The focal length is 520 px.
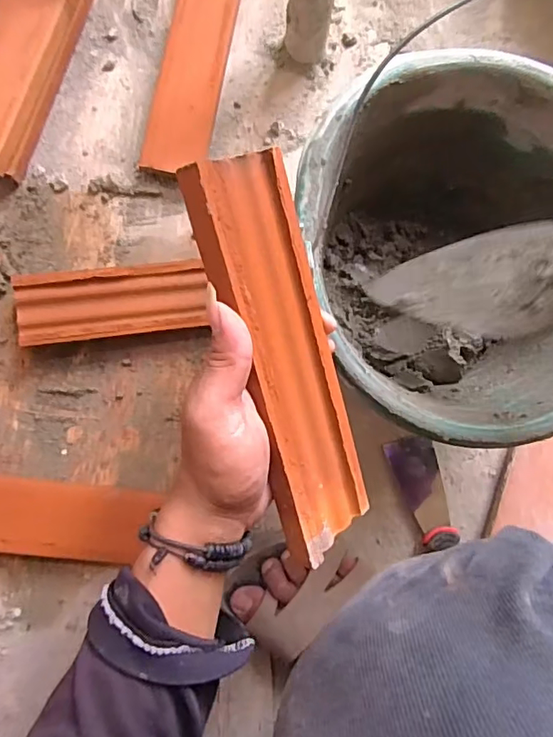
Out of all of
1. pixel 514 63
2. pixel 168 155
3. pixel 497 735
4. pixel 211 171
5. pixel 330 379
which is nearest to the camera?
pixel 497 735

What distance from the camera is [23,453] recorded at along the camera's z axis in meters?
0.479

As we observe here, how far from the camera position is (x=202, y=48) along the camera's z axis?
0.485 meters

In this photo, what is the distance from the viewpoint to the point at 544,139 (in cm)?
38.6

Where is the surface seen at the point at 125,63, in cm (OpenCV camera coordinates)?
(-14.9, -30.2, 50.5)

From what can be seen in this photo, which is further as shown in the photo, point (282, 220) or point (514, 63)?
point (514, 63)

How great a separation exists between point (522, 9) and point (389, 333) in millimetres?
413

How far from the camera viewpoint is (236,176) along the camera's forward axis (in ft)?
0.857

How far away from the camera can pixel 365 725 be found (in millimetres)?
120

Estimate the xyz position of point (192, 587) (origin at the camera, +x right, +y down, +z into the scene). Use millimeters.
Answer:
(-41, 106, 262)

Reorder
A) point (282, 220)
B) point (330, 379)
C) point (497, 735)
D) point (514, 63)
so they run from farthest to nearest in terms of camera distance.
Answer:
point (514, 63) > point (330, 379) > point (282, 220) > point (497, 735)

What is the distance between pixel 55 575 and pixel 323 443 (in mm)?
306

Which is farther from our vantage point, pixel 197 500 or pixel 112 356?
pixel 112 356

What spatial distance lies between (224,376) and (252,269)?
6.1 centimetres

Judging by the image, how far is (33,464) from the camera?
0.479 metres

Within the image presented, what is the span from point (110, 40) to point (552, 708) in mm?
601

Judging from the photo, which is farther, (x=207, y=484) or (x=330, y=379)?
(x=330, y=379)

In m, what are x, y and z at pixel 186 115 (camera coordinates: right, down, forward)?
(-0.085, -0.241, 0.484)

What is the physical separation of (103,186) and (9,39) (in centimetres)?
14.1

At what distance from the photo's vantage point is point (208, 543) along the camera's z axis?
26.4 cm

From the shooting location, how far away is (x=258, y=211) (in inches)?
10.73

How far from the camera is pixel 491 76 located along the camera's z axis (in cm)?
35.5

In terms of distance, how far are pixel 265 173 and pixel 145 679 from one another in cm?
25.1
